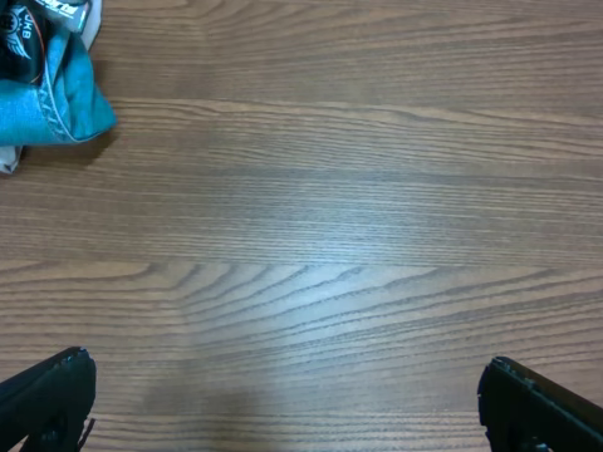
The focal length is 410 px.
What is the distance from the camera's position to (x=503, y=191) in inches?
15.56

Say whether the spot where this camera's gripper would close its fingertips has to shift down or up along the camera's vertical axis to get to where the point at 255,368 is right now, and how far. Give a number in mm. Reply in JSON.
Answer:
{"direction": "down", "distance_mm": 82}

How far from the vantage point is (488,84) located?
0.43m

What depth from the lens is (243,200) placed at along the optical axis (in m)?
0.37

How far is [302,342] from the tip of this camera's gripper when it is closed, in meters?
0.25

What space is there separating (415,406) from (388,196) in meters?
0.18

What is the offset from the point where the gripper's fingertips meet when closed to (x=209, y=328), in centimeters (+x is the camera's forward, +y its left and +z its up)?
(24.0, 7.3, -5.1)

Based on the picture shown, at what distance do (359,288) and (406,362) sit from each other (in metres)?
0.07

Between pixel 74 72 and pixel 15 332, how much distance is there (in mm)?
218

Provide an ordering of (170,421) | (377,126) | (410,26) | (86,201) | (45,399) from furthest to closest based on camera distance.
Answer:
(410,26)
(377,126)
(86,201)
(170,421)
(45,399)

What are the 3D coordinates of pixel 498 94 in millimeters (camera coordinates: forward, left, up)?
(425, -203, 136)

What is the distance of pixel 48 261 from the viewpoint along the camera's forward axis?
0.34 metres

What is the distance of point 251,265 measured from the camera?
13.90 inches

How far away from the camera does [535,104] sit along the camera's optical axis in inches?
16.78

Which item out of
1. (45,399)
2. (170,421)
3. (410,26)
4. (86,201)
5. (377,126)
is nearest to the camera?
(45,399)

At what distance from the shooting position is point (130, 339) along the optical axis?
0.33 meters

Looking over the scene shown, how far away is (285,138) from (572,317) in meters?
0.30

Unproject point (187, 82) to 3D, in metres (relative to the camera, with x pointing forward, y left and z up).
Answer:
(0.395, 0.112, 0.141)

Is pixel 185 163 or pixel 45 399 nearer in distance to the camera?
pixel 45 399

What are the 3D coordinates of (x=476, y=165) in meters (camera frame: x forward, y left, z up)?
(0.400, -0.170, 0.059)

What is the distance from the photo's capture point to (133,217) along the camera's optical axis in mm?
354

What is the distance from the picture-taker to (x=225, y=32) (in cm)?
41.5

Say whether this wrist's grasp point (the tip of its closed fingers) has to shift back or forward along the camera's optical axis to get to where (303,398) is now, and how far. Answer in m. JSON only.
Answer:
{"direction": "forward", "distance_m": 0.232}

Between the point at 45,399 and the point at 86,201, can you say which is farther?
the point at 86,201

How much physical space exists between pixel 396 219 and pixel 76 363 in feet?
1.06

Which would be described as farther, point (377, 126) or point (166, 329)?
point (377, 126)

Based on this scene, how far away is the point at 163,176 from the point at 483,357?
321 millimetres
